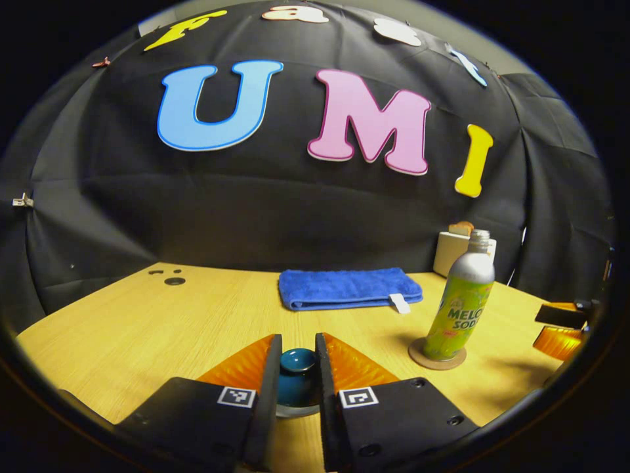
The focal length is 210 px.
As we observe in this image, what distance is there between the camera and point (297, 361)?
0.364ft

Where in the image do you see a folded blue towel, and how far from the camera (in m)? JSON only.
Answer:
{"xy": [349, 288], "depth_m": 0.423}

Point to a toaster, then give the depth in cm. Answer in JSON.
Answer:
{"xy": [452, 246], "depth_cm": 59.0}

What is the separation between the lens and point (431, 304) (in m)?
0.404

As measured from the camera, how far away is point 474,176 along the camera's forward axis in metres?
0.571

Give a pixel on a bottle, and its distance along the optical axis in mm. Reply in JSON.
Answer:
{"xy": [461, 295], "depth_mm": 184}

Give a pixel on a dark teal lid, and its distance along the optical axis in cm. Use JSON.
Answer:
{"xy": [298, 369], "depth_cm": 10.3}

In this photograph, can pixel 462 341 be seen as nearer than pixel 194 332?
Yes

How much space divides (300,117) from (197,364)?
23.39 inches

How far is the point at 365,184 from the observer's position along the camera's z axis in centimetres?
54.1

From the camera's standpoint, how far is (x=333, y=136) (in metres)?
0.485

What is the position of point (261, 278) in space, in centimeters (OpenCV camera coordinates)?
(-14.2, 12.5, 54.2)

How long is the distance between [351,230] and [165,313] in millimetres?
496

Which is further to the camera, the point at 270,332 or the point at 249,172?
the point at 249,172

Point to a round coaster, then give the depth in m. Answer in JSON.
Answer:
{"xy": [438, 364], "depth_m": 0.188}

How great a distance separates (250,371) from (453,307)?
220mm

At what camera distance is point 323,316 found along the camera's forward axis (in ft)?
1.135

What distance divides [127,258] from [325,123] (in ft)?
2.429

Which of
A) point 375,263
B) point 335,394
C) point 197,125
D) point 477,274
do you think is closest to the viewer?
point 335,394

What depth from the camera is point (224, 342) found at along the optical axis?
0.764 feet

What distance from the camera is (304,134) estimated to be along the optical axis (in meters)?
0.476

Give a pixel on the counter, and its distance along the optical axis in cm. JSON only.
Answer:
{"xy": [142, 328], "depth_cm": 20.5}

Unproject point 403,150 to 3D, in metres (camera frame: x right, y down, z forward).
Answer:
(0.255, -0.278, 0.520)
